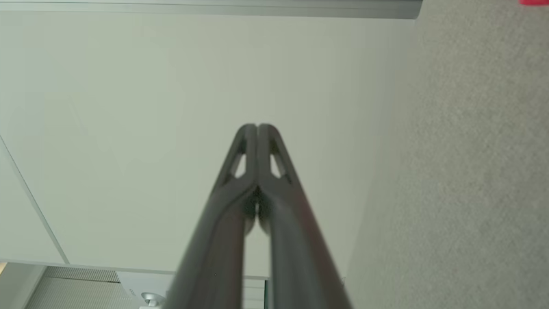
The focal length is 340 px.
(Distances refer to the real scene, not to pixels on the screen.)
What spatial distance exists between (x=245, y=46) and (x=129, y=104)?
0.348 meters

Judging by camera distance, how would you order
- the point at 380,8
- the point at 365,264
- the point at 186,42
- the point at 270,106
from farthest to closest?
the point at 270,106 > the point at 186,42 > the point at 380,8 > the point at 365,264

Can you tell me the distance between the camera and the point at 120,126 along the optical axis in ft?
2.894

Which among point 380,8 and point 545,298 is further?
point 380,8

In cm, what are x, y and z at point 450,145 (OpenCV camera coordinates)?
(14.2, -0.8, 27.5)

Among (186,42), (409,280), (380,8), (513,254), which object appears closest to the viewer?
(513,254)

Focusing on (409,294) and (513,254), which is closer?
(513,254)

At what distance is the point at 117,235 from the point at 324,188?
776 millimetres

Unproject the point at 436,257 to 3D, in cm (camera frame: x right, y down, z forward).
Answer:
(13.7, 8.7, 30.0)

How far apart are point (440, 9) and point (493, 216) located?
18.8 centimetres

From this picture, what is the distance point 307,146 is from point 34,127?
0.759 meters

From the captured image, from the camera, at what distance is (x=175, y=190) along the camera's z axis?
1037 mm

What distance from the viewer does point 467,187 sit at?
25.1 centimetres

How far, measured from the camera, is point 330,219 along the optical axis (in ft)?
3.486

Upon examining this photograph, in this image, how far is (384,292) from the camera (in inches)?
17.09

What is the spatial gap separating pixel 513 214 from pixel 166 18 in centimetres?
67.8

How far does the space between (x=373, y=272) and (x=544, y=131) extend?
1.144 feet

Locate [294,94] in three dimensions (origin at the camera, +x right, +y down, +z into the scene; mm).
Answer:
(46, -142, 772)

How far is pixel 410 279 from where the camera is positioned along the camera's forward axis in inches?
14.02

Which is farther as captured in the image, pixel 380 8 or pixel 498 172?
pixel 380 8

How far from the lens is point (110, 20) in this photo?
26.93 inches

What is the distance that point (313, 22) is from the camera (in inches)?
25.90

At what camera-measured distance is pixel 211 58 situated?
727mm
